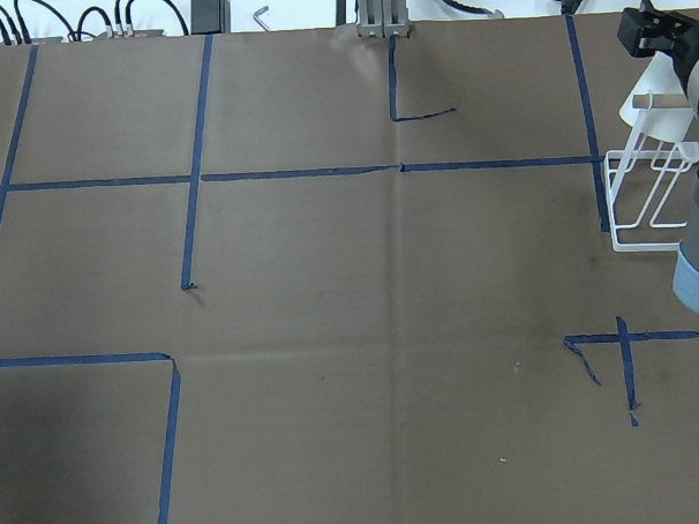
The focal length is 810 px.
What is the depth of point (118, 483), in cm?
83.9
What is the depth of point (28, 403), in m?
0.879
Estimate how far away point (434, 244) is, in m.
0.937
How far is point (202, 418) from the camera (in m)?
0.866
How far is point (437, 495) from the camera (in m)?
0.813
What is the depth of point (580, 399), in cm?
84.9
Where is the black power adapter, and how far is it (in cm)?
(210, 8), 120.0 cm
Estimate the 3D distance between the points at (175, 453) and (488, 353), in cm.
34.9
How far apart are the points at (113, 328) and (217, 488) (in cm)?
22.9
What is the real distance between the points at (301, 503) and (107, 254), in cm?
38.9
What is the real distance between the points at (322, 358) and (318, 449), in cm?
10.4
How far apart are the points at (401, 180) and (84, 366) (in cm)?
42.8
